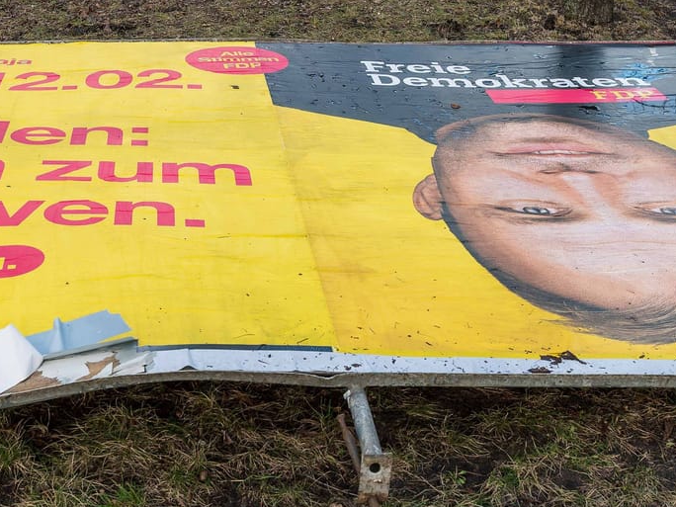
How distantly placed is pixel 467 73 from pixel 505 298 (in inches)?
73.3

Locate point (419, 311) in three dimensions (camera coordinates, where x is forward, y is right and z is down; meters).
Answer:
(3.18, 0.23, 0.16)

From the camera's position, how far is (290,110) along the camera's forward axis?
4445mm

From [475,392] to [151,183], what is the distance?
1.32 m

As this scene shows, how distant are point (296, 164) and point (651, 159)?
1319 mm

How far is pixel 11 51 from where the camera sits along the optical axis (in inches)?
197

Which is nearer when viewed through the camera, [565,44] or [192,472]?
[192,472]

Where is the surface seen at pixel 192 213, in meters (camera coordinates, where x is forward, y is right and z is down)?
(3.60, -0.47, -0.13)

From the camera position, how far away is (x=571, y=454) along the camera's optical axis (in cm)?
305

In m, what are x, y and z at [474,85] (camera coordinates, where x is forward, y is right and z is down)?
(4.74, 0.58, -0.72)

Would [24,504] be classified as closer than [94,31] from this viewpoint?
Yes

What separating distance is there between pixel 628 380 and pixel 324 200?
1.23 m

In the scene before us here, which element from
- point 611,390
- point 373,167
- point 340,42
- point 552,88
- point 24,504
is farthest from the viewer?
point 340,42

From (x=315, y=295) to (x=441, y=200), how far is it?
777mm

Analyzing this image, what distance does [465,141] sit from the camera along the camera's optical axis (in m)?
4.21

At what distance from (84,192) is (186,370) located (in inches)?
41.8

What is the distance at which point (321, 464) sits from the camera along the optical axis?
299 cm

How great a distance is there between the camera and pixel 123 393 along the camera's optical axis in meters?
3.19

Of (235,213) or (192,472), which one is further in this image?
(235,213)

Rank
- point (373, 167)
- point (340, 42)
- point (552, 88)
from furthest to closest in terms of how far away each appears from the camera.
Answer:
point (340, 42), point (552, 88), point (373, 167)

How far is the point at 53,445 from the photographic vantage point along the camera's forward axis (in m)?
3.00

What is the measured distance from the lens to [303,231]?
11.7ft

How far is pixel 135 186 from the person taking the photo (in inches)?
148
